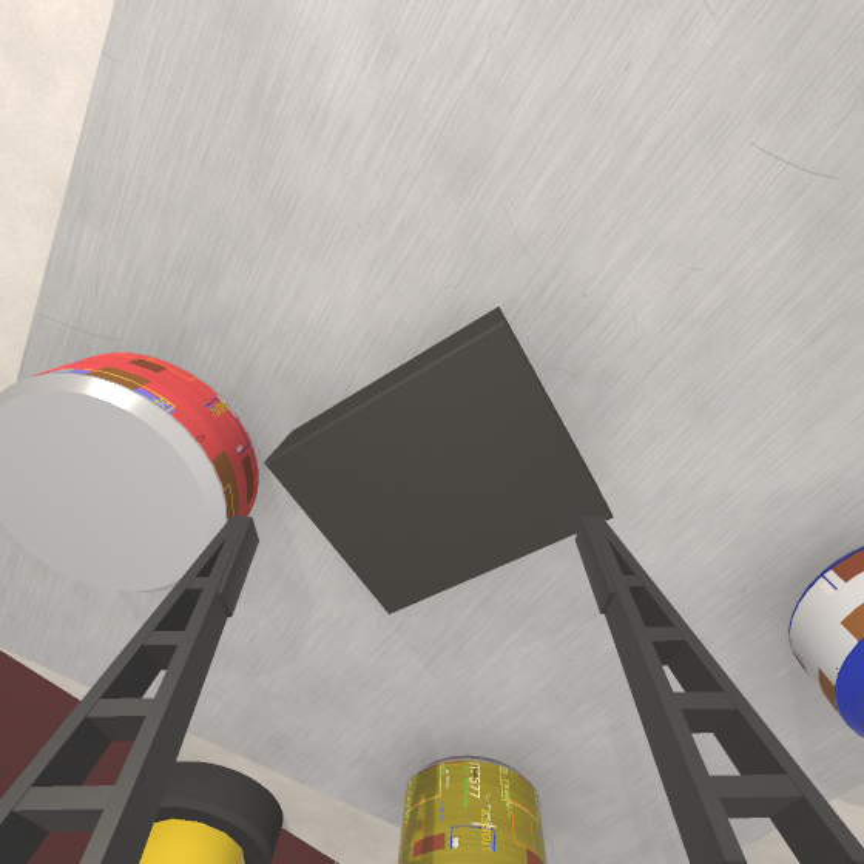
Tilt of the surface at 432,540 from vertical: 90 deg
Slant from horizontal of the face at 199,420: 90 deg
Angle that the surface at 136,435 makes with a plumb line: 90 deg
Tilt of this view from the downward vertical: 24 deg
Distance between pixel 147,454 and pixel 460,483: 3.9 inches
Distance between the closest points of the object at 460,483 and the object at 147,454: 0.6 inches
